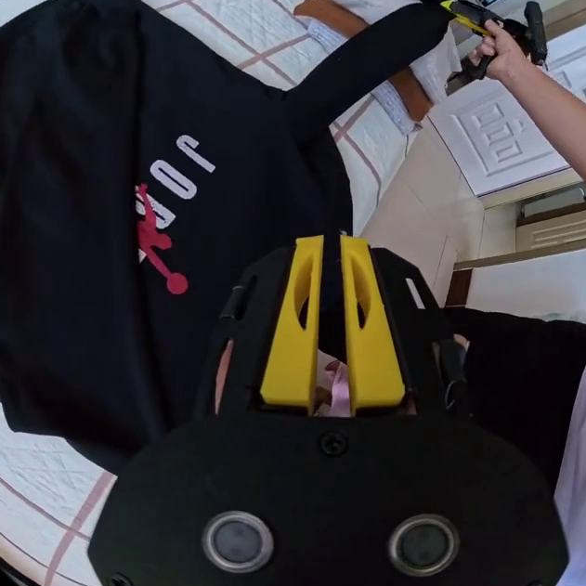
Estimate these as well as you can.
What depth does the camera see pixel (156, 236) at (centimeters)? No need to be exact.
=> 19 centimeters
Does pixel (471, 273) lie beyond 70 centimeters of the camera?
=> yes
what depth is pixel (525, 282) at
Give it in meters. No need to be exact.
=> 0.79 meters
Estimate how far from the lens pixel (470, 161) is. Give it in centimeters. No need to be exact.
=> 121 centimeters
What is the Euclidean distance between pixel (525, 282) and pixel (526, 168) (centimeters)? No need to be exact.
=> 82 centimeters
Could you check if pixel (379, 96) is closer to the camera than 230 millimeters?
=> no
